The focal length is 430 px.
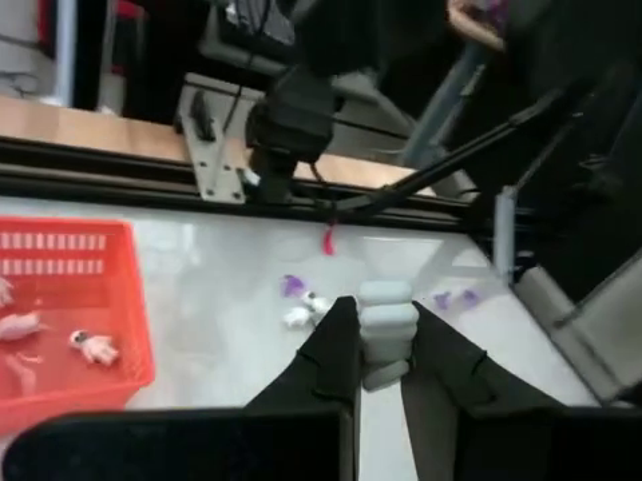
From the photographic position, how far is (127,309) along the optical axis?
0.33 metres

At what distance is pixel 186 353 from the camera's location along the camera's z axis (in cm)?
36.6

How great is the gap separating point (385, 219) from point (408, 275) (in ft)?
0.34

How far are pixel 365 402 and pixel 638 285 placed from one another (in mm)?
3667

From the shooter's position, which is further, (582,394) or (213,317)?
(582,394)

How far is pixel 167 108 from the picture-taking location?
2.506ft

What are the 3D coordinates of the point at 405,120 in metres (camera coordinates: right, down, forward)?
(0.578, -0.810, 2.916)

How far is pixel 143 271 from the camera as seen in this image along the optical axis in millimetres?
414

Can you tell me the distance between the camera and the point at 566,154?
2.526 feet

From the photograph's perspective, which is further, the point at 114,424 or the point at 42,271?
the point at 42,271

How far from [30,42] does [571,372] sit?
2.63 metres

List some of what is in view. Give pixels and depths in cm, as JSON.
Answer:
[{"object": "small white ribbed trinket", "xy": [385, 321], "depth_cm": 8.7}, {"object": "orange basket", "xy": [30, 314], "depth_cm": 33.5}]

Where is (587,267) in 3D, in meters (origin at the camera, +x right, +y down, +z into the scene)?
(1.463, 0.150, 2.293)

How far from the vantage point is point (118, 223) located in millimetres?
364

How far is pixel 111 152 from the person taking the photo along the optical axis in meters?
0.50

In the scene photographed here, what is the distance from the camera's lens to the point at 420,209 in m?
0.71

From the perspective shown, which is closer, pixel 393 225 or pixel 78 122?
pixel 78 122

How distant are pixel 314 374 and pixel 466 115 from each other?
2695 mm
